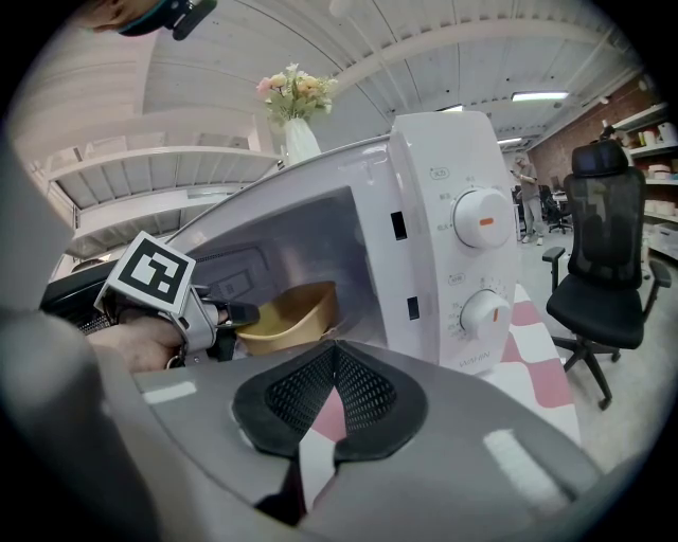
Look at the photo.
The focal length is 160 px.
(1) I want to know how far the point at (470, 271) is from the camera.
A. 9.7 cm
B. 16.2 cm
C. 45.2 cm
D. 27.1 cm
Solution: A
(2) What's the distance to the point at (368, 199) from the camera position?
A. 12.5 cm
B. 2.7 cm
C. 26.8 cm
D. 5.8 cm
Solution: A
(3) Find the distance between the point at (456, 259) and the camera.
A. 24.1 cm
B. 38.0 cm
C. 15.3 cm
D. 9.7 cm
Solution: D
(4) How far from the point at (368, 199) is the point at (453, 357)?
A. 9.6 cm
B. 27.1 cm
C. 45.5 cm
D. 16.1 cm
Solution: D
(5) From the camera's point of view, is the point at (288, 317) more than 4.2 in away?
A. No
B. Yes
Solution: B
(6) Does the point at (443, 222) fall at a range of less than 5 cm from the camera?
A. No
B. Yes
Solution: A
